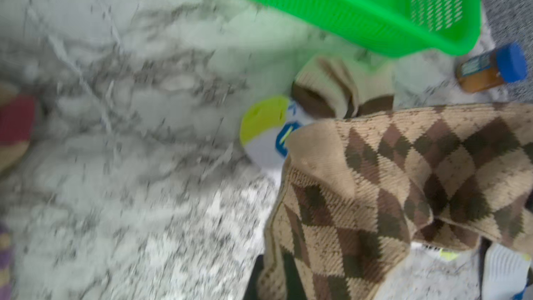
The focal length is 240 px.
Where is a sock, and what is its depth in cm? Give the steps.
Position in the image: (274, 116)
Edge pixels: (254, 163), (289, 98)
Size in pixels = √((289 − 254)² + (163 − 98)²) = 74 px
Real size ≈ 7.8 cm
Depth = focal length × real size ÷ size in pixels = 240 × 7.8 ÷ 74 = 25.3 cm
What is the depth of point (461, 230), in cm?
15.8
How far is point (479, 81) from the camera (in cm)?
40.9
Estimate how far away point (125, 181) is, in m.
0.22
